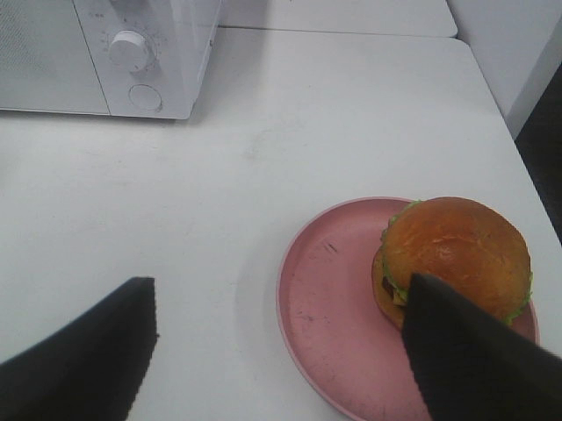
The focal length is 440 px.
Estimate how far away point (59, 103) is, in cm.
51.1
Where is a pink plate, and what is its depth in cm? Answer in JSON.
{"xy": [344, 346], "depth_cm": 34.9}
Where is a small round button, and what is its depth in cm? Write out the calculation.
Position in the image: (132, 53)
Edge pixels: (123, 67), (141, 34)
Size in pixels = √((141 − 123)² + (67 − 34)²) = 38 px
Actual size ≈ 3.8 cm
Depth = focal length × actual size / size in pixels = 440 × 3.8 / 38 = 44.0 cm
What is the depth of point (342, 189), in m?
0.472
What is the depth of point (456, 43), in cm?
67.6
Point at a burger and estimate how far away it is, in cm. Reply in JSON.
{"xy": [451, 239], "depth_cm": 28.9}
